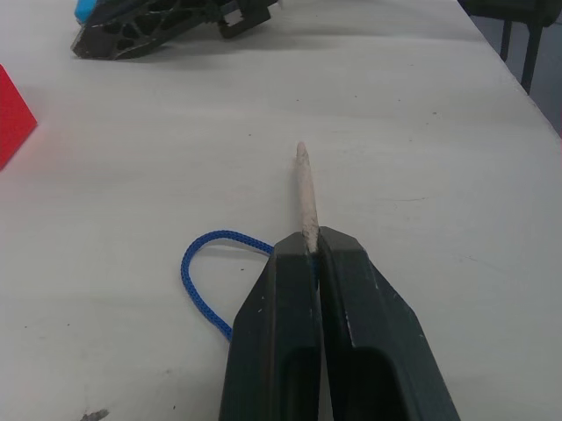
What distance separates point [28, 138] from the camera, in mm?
144 mm
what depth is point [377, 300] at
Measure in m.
0.066 m
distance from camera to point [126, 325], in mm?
91 mm
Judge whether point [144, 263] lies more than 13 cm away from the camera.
No
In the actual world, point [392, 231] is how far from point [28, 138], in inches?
5.9 in
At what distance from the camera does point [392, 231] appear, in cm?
11.0 cm
